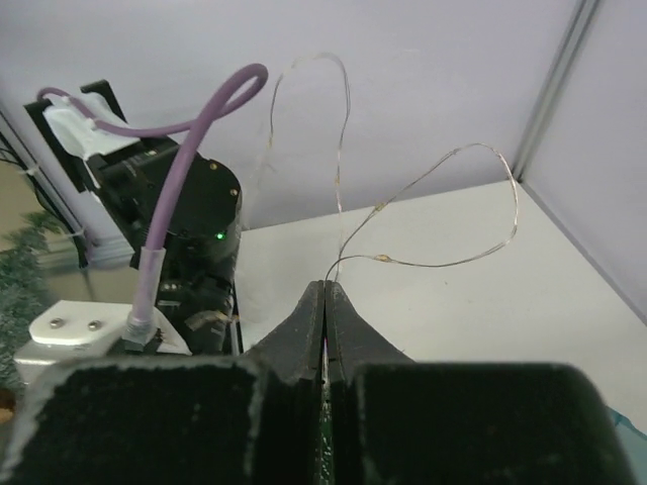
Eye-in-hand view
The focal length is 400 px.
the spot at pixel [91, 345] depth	0.180 m
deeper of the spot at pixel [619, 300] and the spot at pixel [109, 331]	the spot at pixel [619, 300]
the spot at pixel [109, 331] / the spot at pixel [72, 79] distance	0.611 m
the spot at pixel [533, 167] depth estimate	0.950 m
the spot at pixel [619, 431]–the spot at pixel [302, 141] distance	0.697 m
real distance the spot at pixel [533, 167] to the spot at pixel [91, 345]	1.008 m
